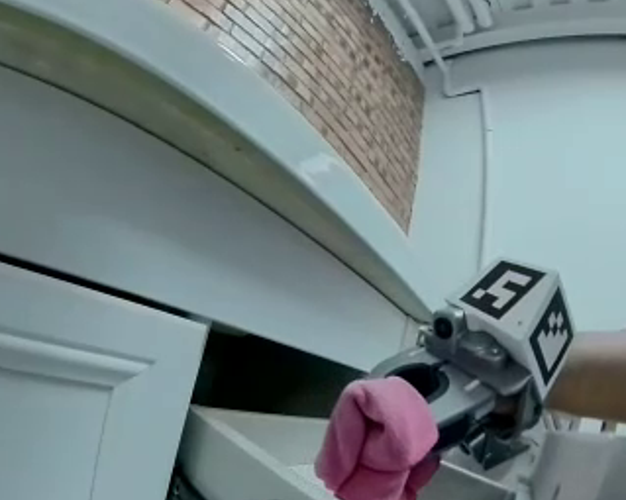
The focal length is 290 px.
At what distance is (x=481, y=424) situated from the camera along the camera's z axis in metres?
0.20

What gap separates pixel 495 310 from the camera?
0.21m

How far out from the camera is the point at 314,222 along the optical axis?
0.23m

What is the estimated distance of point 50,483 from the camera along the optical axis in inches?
3.25

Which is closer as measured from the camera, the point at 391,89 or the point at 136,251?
the point at 136,251

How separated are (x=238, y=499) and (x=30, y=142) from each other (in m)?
0.23

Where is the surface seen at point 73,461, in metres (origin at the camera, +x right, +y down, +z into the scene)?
(-0.126, 0.105, 0.096)

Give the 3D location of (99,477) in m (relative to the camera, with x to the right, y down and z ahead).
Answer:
(-0.119, 0.122, 0.104)

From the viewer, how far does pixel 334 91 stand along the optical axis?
1.14 metres

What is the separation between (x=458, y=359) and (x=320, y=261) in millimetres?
136

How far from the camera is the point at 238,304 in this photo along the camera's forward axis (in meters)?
0.19

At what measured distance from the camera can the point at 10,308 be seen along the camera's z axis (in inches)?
3.56

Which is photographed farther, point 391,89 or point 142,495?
point 391,89

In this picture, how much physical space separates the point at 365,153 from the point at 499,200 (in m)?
0.64

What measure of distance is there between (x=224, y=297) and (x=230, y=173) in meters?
0.08

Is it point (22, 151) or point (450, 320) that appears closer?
point (22, 151)

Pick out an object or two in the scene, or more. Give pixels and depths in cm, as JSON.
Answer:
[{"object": "pink cloth", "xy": [379, 448], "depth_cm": 13.7}]

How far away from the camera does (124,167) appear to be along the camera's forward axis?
0.471 feet
